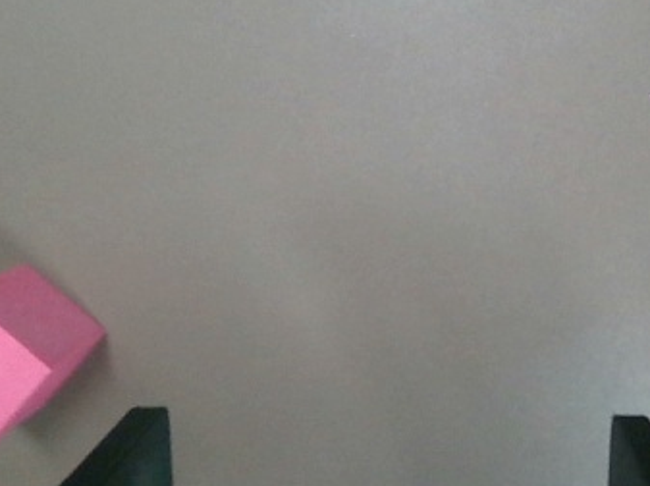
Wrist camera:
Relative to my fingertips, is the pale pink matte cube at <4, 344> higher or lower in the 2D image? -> Higher
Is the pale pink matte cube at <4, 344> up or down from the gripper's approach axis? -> Down
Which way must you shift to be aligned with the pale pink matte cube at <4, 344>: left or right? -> Left
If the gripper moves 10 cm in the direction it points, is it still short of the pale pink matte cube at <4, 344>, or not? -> Yes
